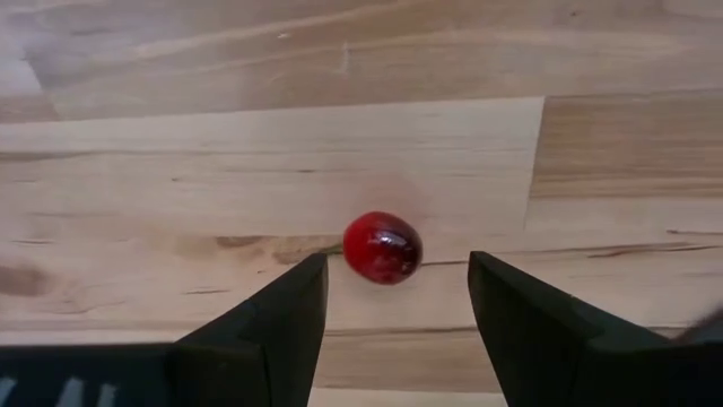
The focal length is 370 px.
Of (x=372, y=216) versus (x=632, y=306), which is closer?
(x=372, y=216)

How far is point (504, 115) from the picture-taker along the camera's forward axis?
0.337 feet

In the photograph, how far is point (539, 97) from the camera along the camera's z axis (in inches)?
3.92

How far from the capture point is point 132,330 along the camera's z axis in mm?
162

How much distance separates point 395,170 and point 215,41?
0.203 ft

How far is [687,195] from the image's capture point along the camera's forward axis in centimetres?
11.1

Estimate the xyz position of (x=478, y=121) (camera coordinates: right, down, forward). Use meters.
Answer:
(0.031, -0.024, 0.104)

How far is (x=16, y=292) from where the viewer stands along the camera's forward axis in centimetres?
15.4

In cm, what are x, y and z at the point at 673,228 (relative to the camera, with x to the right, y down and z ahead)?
(9.8, 0.8, 11.6)

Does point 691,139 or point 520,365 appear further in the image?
point 691,139

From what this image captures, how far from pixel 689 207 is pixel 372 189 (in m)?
0.10

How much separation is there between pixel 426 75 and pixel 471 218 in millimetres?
48

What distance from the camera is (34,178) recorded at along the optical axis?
0.407ft

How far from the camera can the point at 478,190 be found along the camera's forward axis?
4.52 inches

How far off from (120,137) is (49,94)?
0.072ft

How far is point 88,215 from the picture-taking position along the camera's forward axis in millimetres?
131

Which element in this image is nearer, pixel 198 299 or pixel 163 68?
pixel 163 68

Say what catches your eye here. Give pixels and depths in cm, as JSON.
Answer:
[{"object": "red cherry", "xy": [382, 248], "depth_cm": 10.7}]
